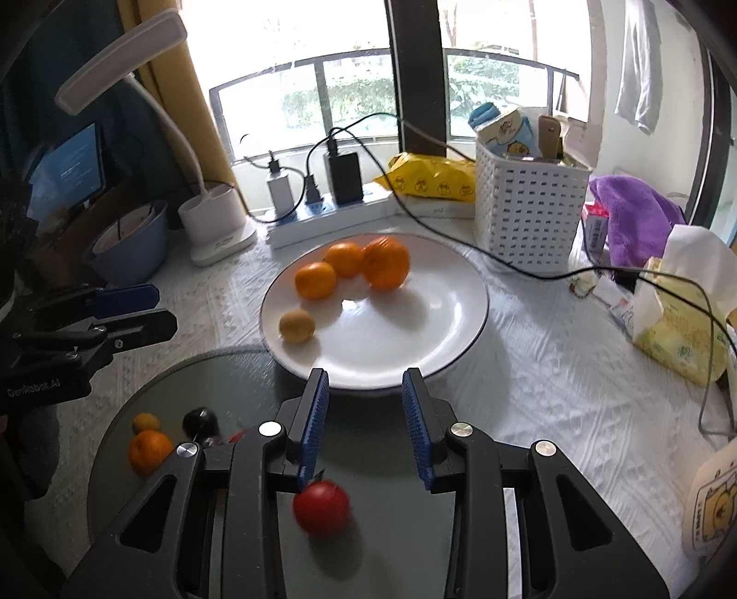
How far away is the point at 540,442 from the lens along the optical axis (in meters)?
0.065

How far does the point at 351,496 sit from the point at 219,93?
2103 millimetres

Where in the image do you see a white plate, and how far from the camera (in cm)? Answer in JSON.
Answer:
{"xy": [441, 332], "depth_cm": 20.5}

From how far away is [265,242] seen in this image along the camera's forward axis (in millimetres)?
358

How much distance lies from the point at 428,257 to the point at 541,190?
0.123m

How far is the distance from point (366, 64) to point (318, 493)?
1.911 m

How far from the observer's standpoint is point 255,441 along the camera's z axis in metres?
0.070

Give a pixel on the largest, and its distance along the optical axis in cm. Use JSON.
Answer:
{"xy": [385, 261], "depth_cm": 23.2}

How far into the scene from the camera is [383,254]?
0.231m

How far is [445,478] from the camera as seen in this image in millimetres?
65

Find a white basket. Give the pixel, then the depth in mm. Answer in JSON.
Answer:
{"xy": [529, 207], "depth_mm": 203}

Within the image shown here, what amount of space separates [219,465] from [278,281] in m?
0.192

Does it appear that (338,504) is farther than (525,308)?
No

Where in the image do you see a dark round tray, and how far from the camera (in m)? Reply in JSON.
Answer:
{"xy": [221, 392], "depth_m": 0.194}

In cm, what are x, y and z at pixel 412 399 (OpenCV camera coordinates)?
(1.7, 3.5, 9.7)

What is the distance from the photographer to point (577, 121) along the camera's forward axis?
1171 mm

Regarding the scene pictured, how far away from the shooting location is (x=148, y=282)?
1.072ft

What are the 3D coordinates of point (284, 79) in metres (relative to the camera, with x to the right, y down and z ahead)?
(-0.499, -1.372, 1.310)

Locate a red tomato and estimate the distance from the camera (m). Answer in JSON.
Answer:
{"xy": [322, 507], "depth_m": 0.110}

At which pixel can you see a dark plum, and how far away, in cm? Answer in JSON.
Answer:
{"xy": [201, 422], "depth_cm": 15.2}

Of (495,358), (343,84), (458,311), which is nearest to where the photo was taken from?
(495,358)

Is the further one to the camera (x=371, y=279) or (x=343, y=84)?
(x=343, y=84)

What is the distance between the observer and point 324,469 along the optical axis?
14.8cm
